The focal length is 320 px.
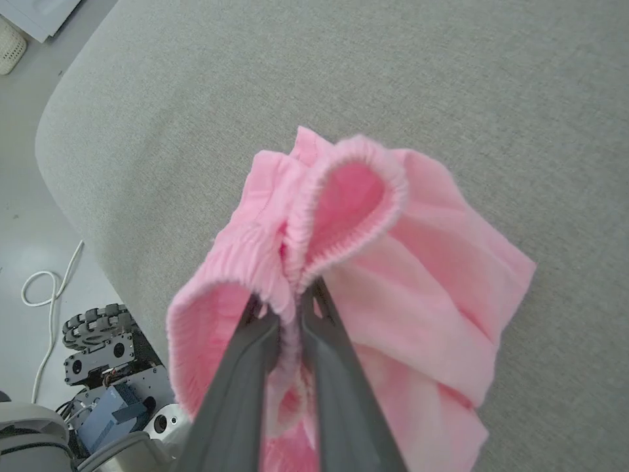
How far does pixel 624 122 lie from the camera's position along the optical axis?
19.2cm

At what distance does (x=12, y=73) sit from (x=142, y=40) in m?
1.34

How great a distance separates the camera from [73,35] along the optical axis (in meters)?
1.04

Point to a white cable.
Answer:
(44,288)

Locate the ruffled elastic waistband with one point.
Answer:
(394, 191)

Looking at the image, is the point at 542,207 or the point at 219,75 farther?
the point at 219,75

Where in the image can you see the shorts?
(436, 275)

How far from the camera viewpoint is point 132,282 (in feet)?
0.98

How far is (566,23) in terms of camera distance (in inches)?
8.71

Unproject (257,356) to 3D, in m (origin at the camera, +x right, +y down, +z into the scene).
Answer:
(-0.012, 0.026, 0.068)

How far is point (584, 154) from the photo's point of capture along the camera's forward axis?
19.3 cm

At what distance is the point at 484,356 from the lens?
0.15 meters

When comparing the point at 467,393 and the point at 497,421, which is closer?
the point at 467,393

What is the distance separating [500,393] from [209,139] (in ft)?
0.92

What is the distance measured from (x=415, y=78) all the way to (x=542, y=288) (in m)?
0.16

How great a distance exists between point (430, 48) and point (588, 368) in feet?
0.74

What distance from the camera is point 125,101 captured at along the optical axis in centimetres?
34.5

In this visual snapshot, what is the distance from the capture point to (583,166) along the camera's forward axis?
191 millimetres

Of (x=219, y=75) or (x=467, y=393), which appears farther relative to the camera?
(x=219, y=75)

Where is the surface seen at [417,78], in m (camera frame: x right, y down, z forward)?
(0.074, -0.114, 0.236)
